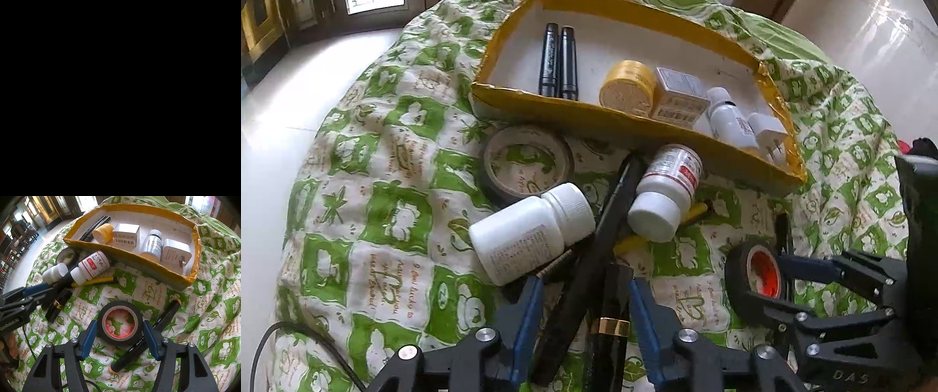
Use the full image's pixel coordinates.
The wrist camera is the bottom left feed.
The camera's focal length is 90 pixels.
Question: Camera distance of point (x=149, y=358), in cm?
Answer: 10.4 centimetres

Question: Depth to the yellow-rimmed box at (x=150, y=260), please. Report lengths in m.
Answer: 0.104 metres

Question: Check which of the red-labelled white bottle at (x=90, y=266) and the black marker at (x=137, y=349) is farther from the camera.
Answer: the red-labelled white bottle

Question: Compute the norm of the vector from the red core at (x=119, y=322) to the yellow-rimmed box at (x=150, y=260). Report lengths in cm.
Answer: 9.3 centimetres

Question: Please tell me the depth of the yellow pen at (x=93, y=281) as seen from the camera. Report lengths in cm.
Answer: 14.6 centimetres

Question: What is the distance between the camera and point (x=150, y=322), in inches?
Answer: 5.0 inches

